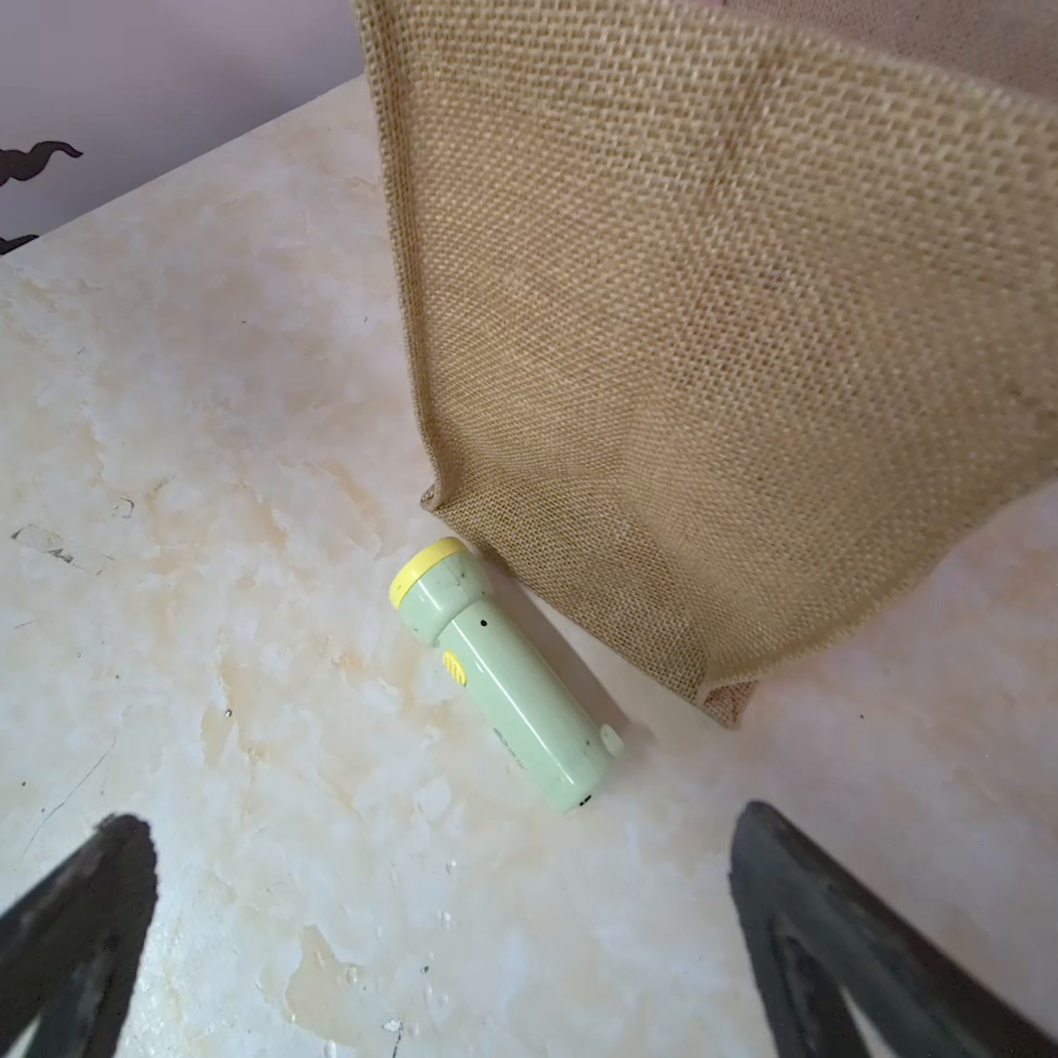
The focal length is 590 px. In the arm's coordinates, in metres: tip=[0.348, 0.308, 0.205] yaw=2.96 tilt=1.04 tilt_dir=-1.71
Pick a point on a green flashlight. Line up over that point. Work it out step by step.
Green flashlight: pixel (501, 674)
Where the gripper would land: (474, 892)
Gap right in the image ≈ 0.015 m
Gap up in the image ≈ 0.076 m
Image right, in the arm's axes = (cos(yaw), sin(yaw)) = (cos(2.96), sin(2.96)) = (-0.984, 0.181)
Image up, in the arm's axes = (-sin(yaw), cos(yaw)) = (-0.181, -0.984)
Move = gap right * image right + gap up * image up = 0.015 * (-0.984, 0.181) + 0.076 * (-0.181, -0.984) = (-0.029, -0.072) m
Target = tip + move = (0.348, 0.308) + (-0.029, -0.072) = (0.319, 0.236) m
Length of the move = sqrt((-0.029)^2 + (-0.072)^2) = 0.078 m
Already lined up (within 0.02 m)? 0.078 >= 0.02, so no
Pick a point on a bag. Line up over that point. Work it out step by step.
Bag: pixel (761, 321)
Where the gripper would land: (474, 892)
Gap right in the image ≈ 0.075 m
Gap up in the image ≈ 0.101 m
Image right, in the arm's axes = (cos(yaw), sin(yaw)) = (cos(2.96), sin(2.96)) = (-0.984, 0.181)
Image up, in the arm's axes = (-sin(yaw), cos(yaw)) = (-0.181, -0.984)
Move = gap right * image right + gap up * image up = 0.075 * (-0.984, 0.181) + 0.101 * (-0.181, -0.984) = (-0.092, -0.086) m
Target = tip + move = (0.348, 0.308) + (-0.092, -0.086) = (0.256, 0.222) m
Length of the move = sqrt((-0.092)^2 + (-0.086)^2) = 0.126 m
Already lined up (within 0.02 m)? 0.126 >= 0.02, so no
